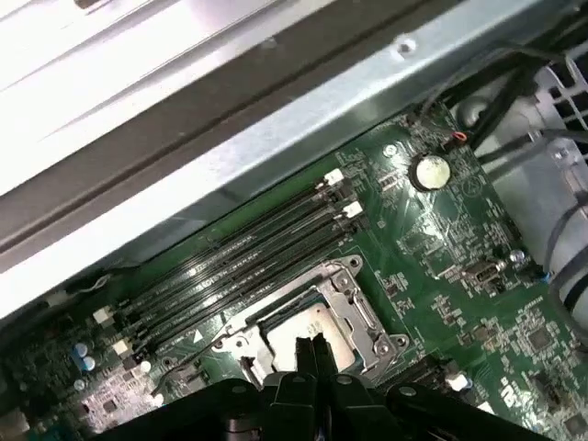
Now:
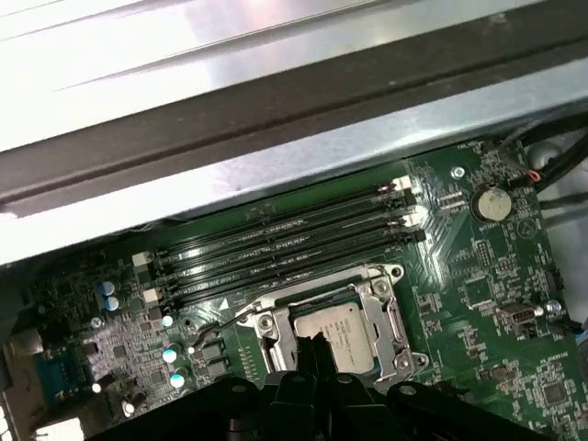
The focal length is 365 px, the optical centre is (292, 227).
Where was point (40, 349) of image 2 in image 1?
[28, 426]
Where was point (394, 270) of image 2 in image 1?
[353, 261]
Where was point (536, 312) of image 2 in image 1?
[498, 267]
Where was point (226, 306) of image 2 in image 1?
[200, 337]
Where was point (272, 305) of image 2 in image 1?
[243, 325]
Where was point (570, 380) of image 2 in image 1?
[551, 323]
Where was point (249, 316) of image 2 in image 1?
[223, 341]
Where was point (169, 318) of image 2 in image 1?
[147, 363]
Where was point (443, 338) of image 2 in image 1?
[417, 314]
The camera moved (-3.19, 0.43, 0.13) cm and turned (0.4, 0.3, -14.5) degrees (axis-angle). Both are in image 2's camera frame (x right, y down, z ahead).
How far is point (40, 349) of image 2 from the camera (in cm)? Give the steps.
Same point in image 1: (28, 426)
Lens distortion: small
With the camera's turn undone = (28, 426) rotated by (-0.4, -0.3, 14.5) degrees = (-18, 357)
Shift in x = -18 - 40 = -58 px
Pixels from centre = -18 - 292 = -310 px
Depth = (focal length · move right - pixels from centre · move ahead) / shift = (365 · (-3.19) - (-310) · 0.13) / (-58) = (-1164.35 - (-40.3)) / (-58) = -1124.05 / (-58) = 19.4 cm
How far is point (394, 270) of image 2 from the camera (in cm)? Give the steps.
Same point in image 1: (353, 261)
Lens distortion: small
With the camera's turn undone = (353, 261) rotated by (-0.4, -0.3, 14.5) degrees = (340, 277)
Shift in x = 340 - 394 = -54 px
Pixels from centre = 340 - 292 = 48 px
Depth = (focal length · move right - pixels from centre · move ahead) / shift = (365 · (-3.19) - 48 · 0.13) / (-54) = (-1164.35 - 6.24) / (-54) = -1170.59 / (-54) = 21.7 cm
